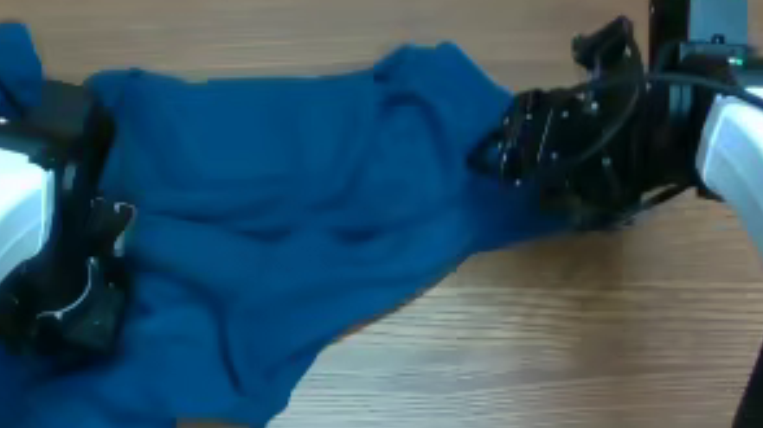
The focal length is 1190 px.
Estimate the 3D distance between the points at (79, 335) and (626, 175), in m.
0.390
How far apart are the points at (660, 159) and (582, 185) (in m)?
0.073
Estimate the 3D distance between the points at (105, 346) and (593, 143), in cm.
36.5
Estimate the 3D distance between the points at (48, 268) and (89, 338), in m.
0.084
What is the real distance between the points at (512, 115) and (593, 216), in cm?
9.5
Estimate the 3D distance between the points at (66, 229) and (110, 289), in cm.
12.5
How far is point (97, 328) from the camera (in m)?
0.833
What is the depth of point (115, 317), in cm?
83.6
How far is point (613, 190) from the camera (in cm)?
82.4
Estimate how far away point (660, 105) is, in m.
0.703
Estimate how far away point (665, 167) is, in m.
0.772
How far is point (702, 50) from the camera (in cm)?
74.2
